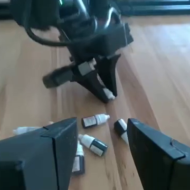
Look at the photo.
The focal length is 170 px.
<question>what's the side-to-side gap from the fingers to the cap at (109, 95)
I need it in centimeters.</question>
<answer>Approximately 2.9 cm to the right.</answer>
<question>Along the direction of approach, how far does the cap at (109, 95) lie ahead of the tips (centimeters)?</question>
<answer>20.9 cm along the approach axis.</answer>
